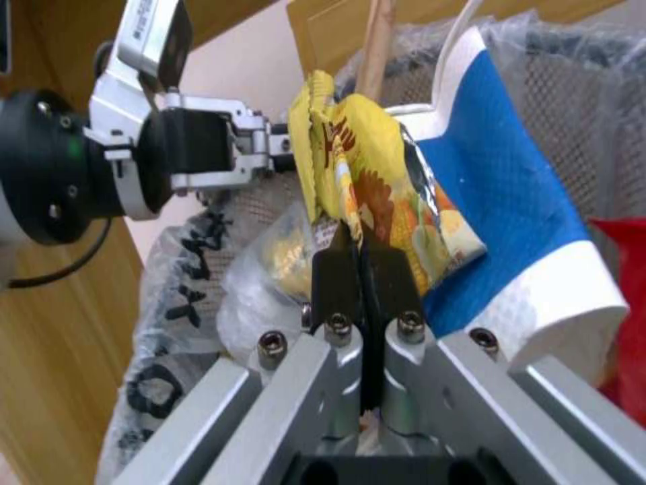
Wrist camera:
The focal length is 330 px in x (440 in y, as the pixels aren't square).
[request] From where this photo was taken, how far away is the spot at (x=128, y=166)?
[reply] 6.9 inches
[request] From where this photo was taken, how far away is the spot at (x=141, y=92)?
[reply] 6.8 inches
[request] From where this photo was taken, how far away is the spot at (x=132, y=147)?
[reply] 6.6 inches
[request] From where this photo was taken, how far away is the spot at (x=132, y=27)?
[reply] 6.6 inches
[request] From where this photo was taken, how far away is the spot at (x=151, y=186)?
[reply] 7.3 inches
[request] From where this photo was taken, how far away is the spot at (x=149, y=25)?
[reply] 6.7 inches
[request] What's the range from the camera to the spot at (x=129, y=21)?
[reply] 6.6 inches
